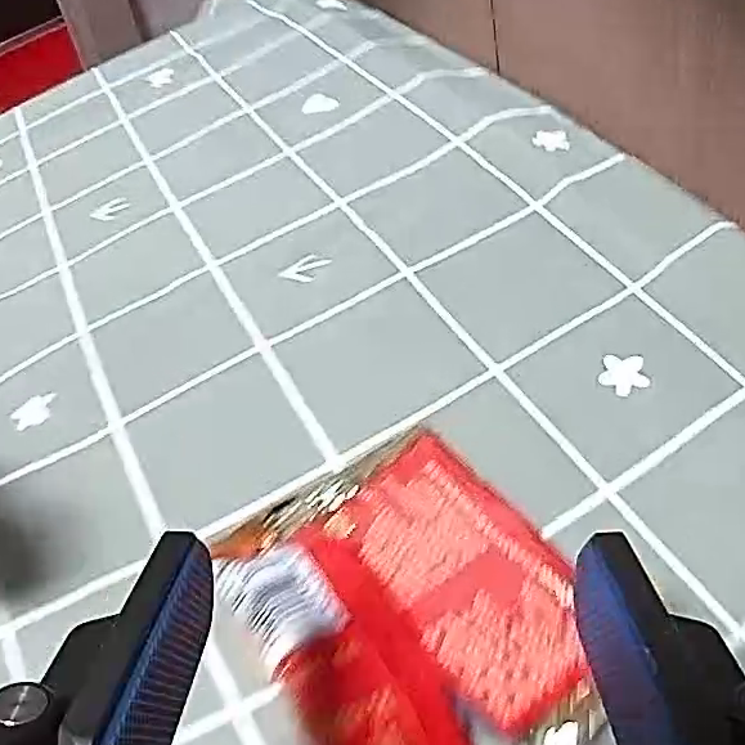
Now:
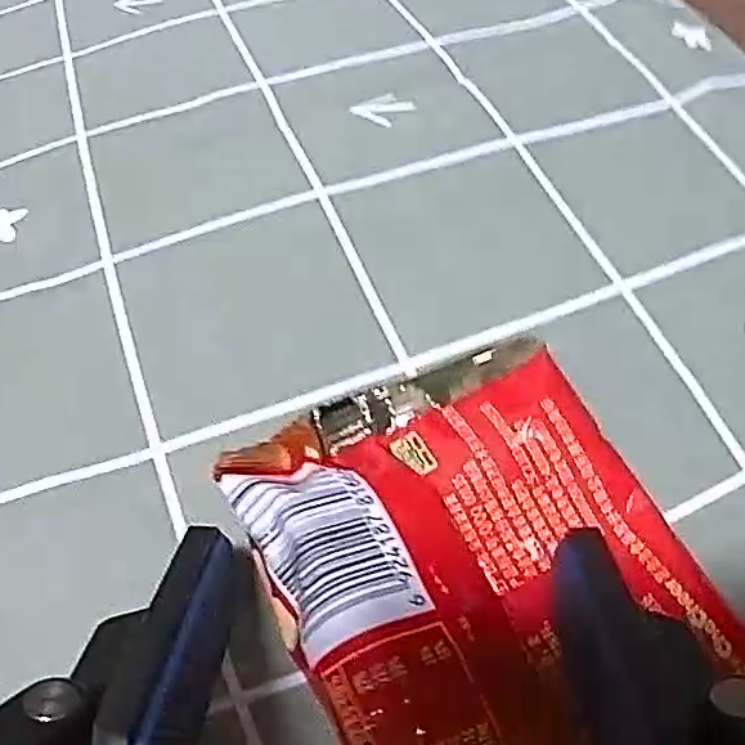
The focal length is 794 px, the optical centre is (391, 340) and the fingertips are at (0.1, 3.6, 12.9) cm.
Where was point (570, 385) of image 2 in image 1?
[454, 452]
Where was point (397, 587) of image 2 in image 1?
[328, 615]
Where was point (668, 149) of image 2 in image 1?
[533, 247]
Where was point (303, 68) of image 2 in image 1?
[242, 247]
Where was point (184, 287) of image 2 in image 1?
[173, 434]
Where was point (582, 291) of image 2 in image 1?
[464, 381]
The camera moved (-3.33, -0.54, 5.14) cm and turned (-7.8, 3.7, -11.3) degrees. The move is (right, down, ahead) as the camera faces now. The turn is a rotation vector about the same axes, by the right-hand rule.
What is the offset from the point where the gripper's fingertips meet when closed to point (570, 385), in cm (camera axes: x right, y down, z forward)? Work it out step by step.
Match in image 1: (454, 452)
Lens distortion: small
Without the rotation = (454, 452) rotated by (7.8, -3.7, 11.3) degrees = (390, 349)
Disparity in x = 390 − 570 = -180 px
Pixels from centre = 390 − 391 = -1 px
Depth = (focal length × move right − pixels from centre × move ahead) / disparity = (794 × (-3.33) − (-1) × 5.14) / (-180) = (-2644.02 − (-5.14)) / (-180) = -2638.88 / (-180) = 14.7 cm
Right of the camera = (x − centre x) × depth / focal length = (570 − 391) × 14.7 / 794 = 3.3 cm
Down from the camera = (y − centre y) × depth / focal length = (385 − 340) × 14.7 / 794 = 0.8 cm
Offset = (right, down, depth) − fingertips = (3.3, 0.8, 14.7) − (0.1, 3.6, 12.9) = (3.2, -2.8, 1.8) cm
If I closed now, would that point be between the fingertips? no
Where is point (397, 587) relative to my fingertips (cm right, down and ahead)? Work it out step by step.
Match in image 1: (328, 615)
Lens distortion: small
Without the rotation = (328, 615) rotated by (7.8, -3.7, 11.3) degrees = (238, 479)
Disparity in x = 238 − 397 = -159 px
Pixels from centre = 238 − 391 = -153 px
Depth = (focal length × move right − pixels from centre × move ahead) / disparity = (794 × (-3.33) − (-153) × 5.14) / (-159) = (-2644.02 − (-786.42)) / (-159) = -1857.6 / (-159) = 11.7 cm
Right of the camera = (x − centre x) × depth / focal length = (397 − 391) × 11.7 / 794 = 0.1 cm
Down from the camera = (y − centre y) × depth / focal length = (587 − 340) × 11.7 / 794 = 3.6 cm
Offset = (right, down, depth) − fingertips = (0.1, 3.6, 11.7) − (0.1, 3.6, 12.9) = (0.0, 0.0, -1.2) cm
If I closed now, would that point be between the fingertips? yes
